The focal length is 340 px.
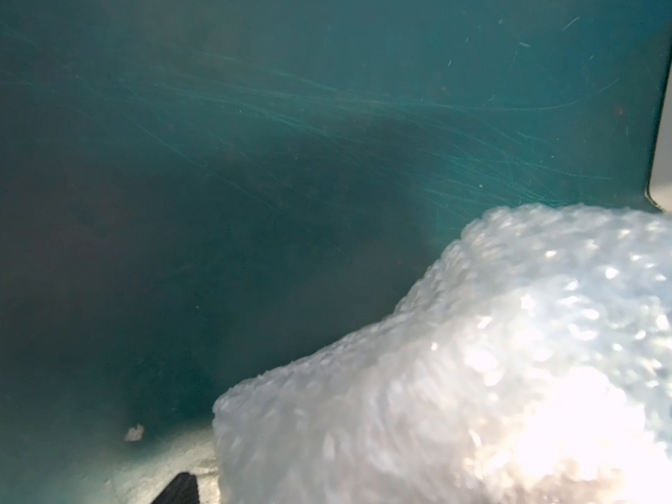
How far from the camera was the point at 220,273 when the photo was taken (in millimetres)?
125

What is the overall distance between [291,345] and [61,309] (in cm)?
8.1

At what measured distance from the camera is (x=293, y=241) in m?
0.135

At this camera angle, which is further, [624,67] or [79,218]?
[624,67]

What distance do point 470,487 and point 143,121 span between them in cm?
13.7

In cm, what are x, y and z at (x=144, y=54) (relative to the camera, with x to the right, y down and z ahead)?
(-6.7, -6.4, 11.7)

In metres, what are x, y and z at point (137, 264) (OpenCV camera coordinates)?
(-0.070, 0.004, 0.115)

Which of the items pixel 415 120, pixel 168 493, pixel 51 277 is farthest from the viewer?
pixel 415 120

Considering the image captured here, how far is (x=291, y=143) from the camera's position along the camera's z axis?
0.441 feet

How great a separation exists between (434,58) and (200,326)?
0.147 meters

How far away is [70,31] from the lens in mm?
110

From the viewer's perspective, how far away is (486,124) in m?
0.167

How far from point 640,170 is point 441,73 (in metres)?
0.139

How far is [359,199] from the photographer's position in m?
0.144

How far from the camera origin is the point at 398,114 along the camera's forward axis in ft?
0.495

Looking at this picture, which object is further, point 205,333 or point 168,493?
point 205,333

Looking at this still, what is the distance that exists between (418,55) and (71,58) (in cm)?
13.3

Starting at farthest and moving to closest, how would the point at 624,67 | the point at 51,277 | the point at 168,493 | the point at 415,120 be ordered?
the point at 624,67 → the point at 415,120 → the point at 51,277 → the point at 168,493

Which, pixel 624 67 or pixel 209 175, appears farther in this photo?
pixel 624 67

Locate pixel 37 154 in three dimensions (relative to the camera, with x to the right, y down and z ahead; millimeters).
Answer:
(-97, -30, 106)

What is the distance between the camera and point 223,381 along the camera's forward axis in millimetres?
124

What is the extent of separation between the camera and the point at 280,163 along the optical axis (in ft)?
0.437
